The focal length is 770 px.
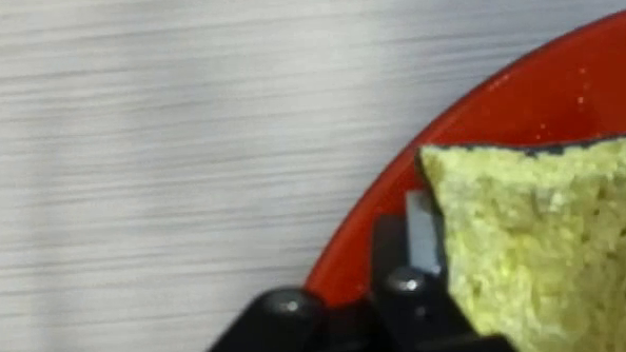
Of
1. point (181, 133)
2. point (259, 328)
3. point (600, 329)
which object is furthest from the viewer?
point (181, 133)

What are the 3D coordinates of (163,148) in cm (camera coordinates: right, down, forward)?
(-3.8, -0.7, 20.4)

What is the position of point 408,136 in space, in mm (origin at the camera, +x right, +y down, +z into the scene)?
(24, -10, 195)

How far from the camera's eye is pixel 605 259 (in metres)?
0.15

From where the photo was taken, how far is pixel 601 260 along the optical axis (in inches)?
5.88

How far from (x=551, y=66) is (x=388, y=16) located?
0.170ft

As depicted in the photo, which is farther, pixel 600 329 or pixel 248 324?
pixel 600 329

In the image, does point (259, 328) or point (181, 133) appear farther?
point (181, 133)

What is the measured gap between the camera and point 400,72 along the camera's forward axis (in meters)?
0.20

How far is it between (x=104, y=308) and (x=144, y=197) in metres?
0.03

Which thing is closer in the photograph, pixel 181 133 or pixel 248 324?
pixel 248 324

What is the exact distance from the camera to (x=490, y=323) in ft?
0.49

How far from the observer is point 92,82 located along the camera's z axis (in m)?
0.21

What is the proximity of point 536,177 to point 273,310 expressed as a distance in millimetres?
63

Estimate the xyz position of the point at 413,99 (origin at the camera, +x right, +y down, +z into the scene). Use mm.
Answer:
(26, -20, 195)

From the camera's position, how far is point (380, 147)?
19.6 centimetres

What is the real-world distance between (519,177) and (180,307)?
0.10 meters

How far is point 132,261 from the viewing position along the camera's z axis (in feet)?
0.67

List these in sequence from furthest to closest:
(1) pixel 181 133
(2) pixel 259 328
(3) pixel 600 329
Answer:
(1) pixel 181 133
(3) pixel 600 329
(2) pixel 259 328

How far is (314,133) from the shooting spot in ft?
0.65

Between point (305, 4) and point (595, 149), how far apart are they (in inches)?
3.38

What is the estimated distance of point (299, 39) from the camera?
200 millimetres
